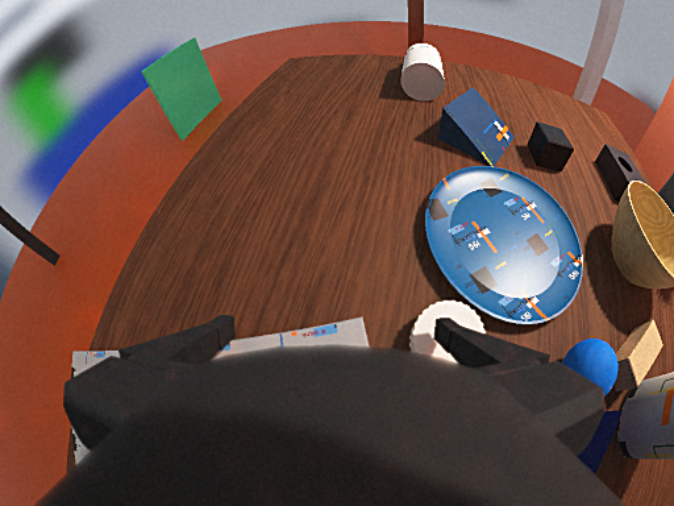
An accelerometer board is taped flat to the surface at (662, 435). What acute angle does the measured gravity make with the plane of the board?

0 deg

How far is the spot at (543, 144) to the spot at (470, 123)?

8 centimeters

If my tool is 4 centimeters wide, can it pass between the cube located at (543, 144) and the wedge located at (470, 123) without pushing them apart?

No

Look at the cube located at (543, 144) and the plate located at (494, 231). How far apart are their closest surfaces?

4 centimeters

